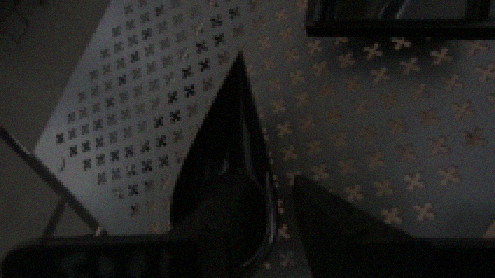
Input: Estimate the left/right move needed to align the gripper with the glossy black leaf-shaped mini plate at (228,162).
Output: left 0.020 m
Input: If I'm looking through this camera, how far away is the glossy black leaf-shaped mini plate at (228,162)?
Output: 0.111 m
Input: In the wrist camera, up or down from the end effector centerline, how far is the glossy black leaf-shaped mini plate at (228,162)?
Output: up 0.009 m
